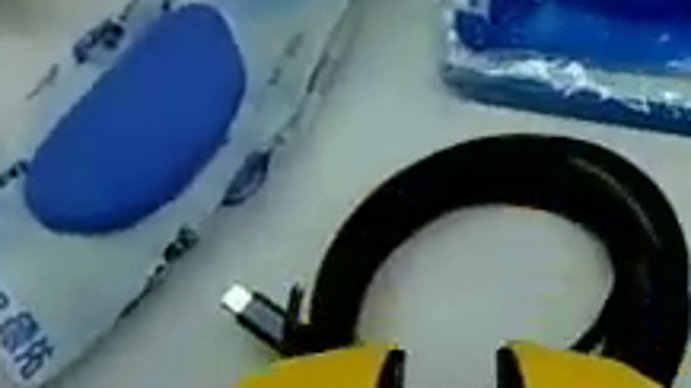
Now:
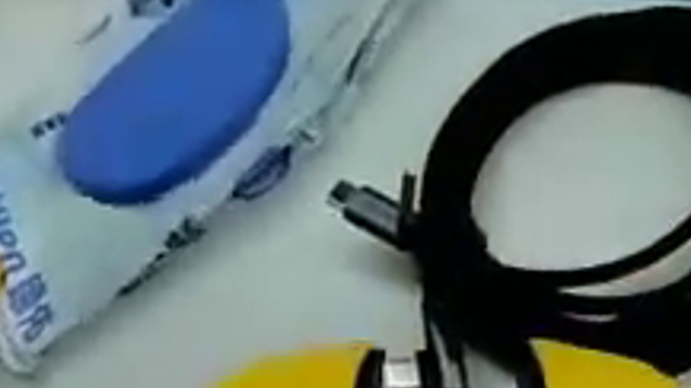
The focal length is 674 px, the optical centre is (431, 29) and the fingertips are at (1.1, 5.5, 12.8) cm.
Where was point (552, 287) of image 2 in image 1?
out of view
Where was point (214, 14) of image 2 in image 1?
[161, 51]
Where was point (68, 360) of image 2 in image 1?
out of view
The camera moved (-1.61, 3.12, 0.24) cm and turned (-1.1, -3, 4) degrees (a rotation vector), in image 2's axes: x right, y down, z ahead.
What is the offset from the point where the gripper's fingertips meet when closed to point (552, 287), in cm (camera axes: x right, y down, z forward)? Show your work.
Same point in image 1: out of view, so can't triangulate
Depth by eye ≈ 15.0 cm
Right of the camera ≈ 2.9 cm
Down from the camera ≈ 6.2 cm
From the fingertips = (right, down, depth) - fingertips = (2.9, 6.2, 15.0) - (1.1, 5.5, 12.8) = (1.8, 0.7, 2.2) cm
If I closed now, would that point be between the fingertips? no
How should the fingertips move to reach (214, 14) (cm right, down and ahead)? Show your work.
Same point in image 1: (161, 51)
Lens distortion: too large to triangulate
Depth by eye ≈ 25.5 cm
Right of the camera ≈ -8.5 cm
Down from the camera ≈ -0.6 cm
From the fingertips = (right, down, depth) - fingertips = (-8.5, -0.6, 25.5) - (1.1, 5.5, 12.8) = (-9.6, -6.1, 12.7) cm
If I closed now, would that point be between the fingertips? no
